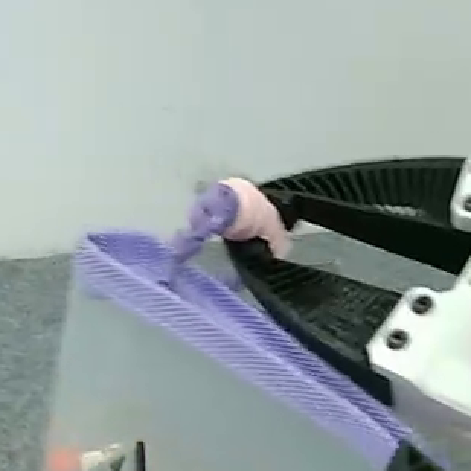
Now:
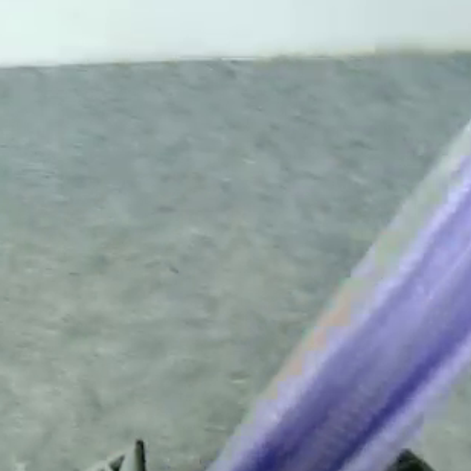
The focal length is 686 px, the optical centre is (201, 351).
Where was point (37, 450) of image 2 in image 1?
out of view
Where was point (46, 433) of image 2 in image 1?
out of view
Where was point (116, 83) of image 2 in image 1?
out of view
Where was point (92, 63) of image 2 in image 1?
out of view
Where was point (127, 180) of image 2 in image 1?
out of view
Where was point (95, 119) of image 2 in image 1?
out of view
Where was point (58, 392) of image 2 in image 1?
out of view
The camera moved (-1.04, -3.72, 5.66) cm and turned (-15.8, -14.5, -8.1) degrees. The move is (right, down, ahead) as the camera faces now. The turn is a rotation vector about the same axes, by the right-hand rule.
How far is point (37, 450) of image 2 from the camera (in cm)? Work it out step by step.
Same point in image 1: out of view, so can't triangulate
Depth by eye ≈ 30.4 cm
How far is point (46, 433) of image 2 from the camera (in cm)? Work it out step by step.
Same point in image 1: out of view, so can't triangulate
Depth by eye ≈ 30.9 cm
